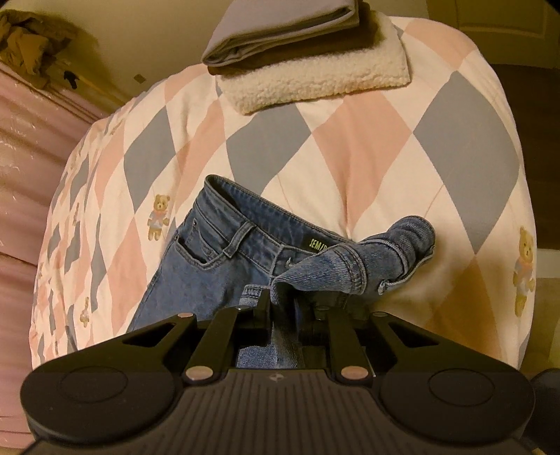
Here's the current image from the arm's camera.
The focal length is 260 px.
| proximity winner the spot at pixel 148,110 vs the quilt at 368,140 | the quilt at 368,140 |
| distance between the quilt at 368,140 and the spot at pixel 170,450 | 30.6 centimetres |
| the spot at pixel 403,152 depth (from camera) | 24.0 centimetres |
